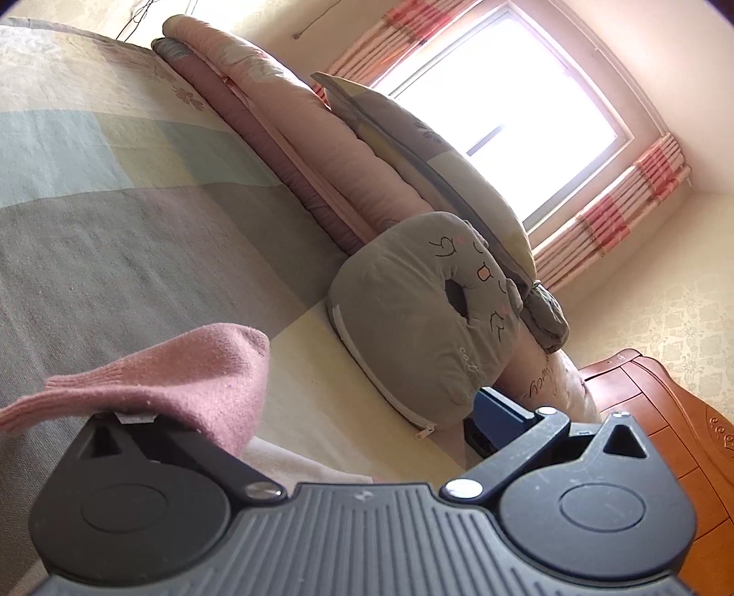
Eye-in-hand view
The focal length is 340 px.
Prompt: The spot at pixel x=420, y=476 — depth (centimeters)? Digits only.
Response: 38.8

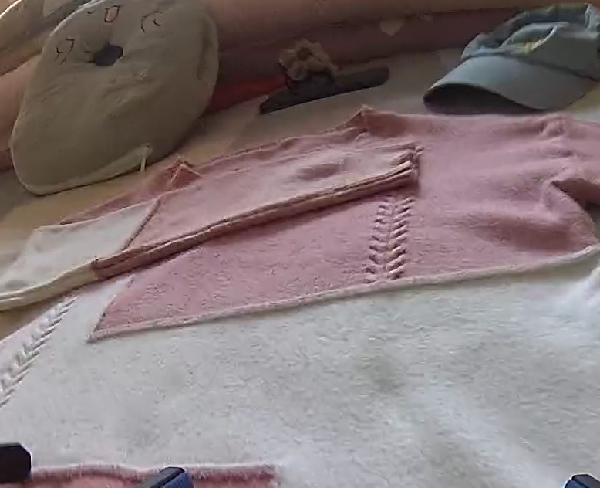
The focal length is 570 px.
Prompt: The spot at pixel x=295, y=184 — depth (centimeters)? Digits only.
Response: 41.0

